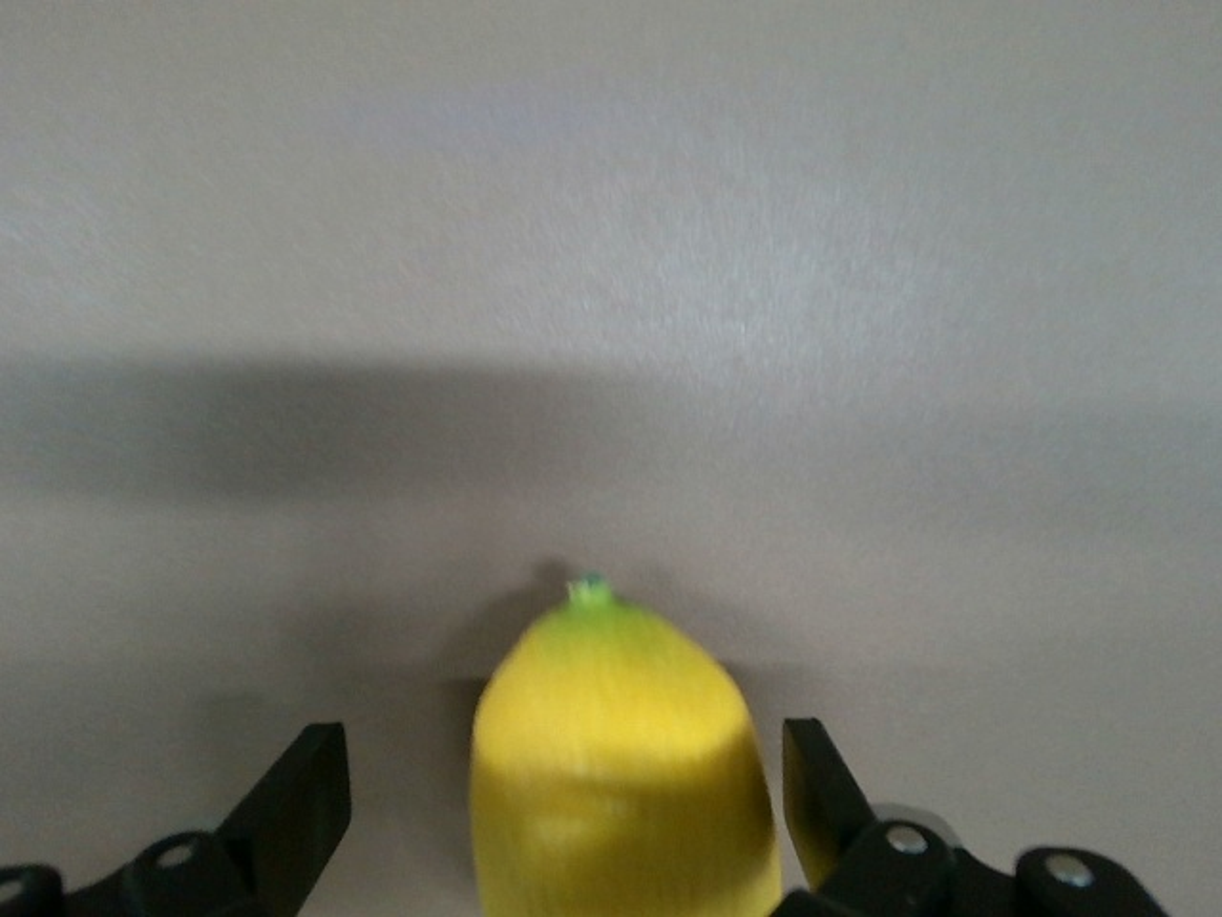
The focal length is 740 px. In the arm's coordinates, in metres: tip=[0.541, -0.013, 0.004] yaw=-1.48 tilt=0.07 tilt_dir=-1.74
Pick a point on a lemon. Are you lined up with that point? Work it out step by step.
Lemon: at (621, 767)
Where the gripper would land: (567, 730)
Error right in the image: about 0.008 m
Error up in the image: about 0.015 m, after correcting for the viewing angle (in raw pixels, the point is below the landing spot)
Image right, in the arm's axes = (cos(yaw), sin(yaw)) = (cos(-1.48), sin(-1.48)) = (0.091, -0.996)
Image up, in the arm's axes = (-sin(yaw), cos(yaw)) = (0.996, 0.091)
Move = error right * image right + error up * image up = 0.008 * (0.091, -0.996) + 0.015 * (0.996, 0.091) = (0.016, -0.007) m
Target = tip + move = (0.541, -0.013) + (0.016, -0.007) = (0.557, -0.020) m
Length of the move = sqrt(0.016^2 + (-0.007)^2) = 0.017 m
Lined up (within 0.02 m)? 0.017 < 0.02, so yes
